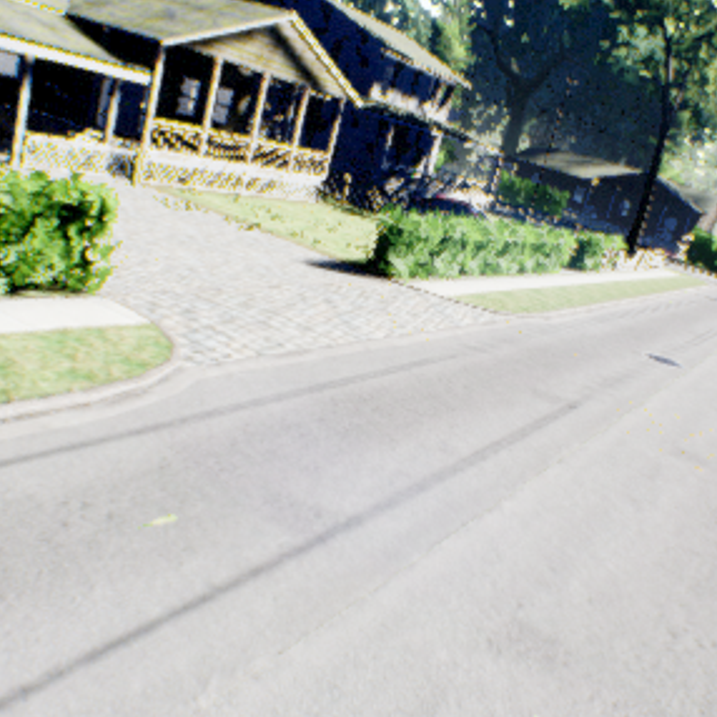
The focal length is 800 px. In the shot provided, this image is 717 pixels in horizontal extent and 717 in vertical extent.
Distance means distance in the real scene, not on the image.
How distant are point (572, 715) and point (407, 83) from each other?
163ft

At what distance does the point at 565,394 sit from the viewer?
617 inches

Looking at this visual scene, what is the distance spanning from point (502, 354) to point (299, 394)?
693cm

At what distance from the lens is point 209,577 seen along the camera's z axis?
7.09 meters

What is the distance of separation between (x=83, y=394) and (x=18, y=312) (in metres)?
2.92

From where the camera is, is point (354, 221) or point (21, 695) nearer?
point (21, 695)

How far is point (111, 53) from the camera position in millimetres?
25643

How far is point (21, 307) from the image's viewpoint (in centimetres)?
1231

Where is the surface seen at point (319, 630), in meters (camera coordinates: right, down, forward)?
(-0.29, 2.25, 6.71)

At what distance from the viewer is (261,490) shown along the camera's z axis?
8.85m

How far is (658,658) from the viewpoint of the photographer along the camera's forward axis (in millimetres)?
7405

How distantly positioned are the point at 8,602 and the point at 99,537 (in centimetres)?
114

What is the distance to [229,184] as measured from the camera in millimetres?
30682

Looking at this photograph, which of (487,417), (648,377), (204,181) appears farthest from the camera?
(204,181)

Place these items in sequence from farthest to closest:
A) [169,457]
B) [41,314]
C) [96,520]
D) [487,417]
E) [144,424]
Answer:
[487,417] > [41,314] > [144,424] > [169,457] > [96,520]

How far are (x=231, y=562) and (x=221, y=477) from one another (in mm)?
1665

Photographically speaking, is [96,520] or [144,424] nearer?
[96,520]

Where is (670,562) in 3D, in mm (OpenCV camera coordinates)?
(3855, 2513, 9459)

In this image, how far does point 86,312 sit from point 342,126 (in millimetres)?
37503

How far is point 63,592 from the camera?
6.48m

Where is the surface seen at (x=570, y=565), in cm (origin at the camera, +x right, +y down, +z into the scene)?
(241, 233, 880)

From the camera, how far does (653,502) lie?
36.8ft
